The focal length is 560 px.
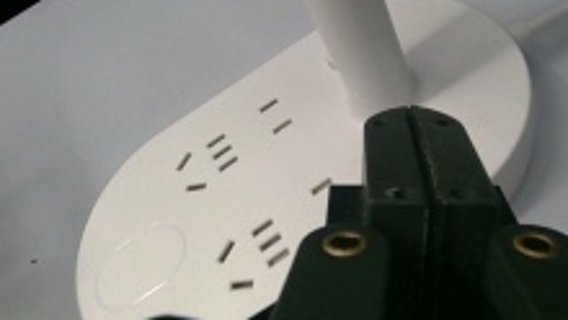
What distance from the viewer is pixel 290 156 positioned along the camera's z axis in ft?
0.675

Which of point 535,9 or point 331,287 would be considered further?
point 535,9

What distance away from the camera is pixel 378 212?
2.99 inches

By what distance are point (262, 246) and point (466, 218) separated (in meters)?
0.125

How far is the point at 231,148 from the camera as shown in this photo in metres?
0.218

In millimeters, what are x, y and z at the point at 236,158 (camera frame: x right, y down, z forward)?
(-17, -1, 215)

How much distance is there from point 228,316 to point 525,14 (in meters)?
0.176

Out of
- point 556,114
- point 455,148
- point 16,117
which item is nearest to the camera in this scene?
point 455,148

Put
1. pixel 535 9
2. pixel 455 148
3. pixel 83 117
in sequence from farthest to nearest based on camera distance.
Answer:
pixel 83 117
pixel 535 9
pixel 455 148

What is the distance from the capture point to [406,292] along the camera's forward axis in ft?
0.253

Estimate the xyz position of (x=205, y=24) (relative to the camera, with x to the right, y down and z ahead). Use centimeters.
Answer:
(-4.2, -7.4, 30.8)

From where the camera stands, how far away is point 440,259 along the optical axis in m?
0.075

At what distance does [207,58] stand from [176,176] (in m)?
0.094

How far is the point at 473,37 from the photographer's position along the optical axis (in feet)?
0.658

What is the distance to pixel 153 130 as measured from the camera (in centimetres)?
28.3

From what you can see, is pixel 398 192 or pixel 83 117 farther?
pixel 83 117

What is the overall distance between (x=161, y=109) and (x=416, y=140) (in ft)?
0.703

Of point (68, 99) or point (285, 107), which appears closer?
point (285, 107)

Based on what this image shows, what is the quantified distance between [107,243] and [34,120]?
135 mm

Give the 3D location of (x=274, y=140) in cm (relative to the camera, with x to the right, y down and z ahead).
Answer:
(-0.3, -0.7, 21.2)

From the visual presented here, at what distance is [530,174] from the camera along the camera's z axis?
0.655 feet

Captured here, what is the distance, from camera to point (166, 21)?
322 mm

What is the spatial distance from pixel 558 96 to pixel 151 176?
16.3 cm
